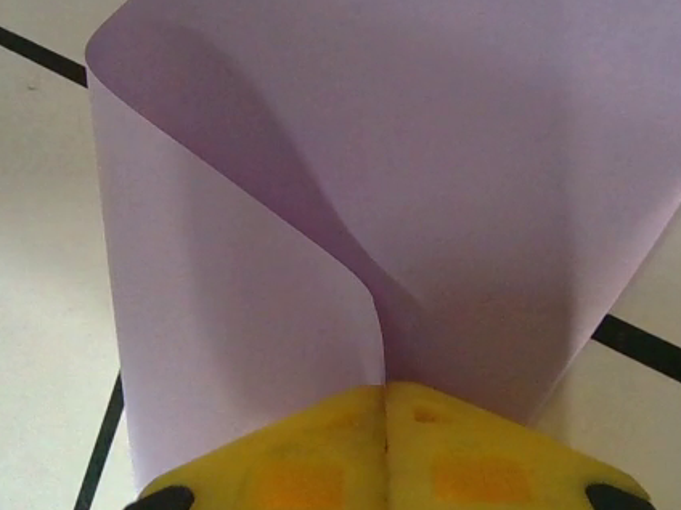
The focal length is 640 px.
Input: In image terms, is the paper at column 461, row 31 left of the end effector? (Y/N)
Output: N.
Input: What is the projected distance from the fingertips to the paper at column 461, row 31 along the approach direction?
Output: 2.6 centimeters.
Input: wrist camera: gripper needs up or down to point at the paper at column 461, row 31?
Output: Up.
